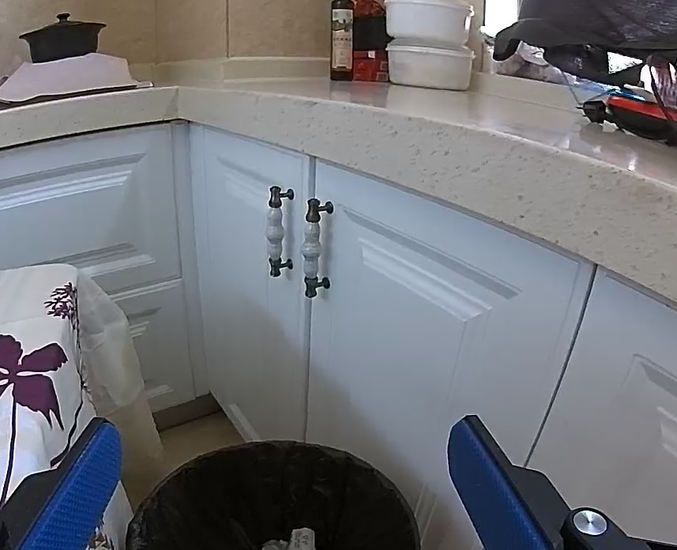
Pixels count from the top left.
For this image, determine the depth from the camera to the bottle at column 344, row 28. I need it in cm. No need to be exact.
Roughly 90 centimeters from the viewpoint.

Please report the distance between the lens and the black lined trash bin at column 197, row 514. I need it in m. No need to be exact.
About 0.47 meters.

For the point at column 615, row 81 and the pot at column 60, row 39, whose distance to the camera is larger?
That would be the pot at column 60, row 39.

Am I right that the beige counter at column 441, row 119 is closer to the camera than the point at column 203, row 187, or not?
Yes.

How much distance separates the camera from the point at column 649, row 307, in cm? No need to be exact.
It's 27 centimeters away.

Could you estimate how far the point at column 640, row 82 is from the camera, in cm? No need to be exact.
67 centimeters, roughly.

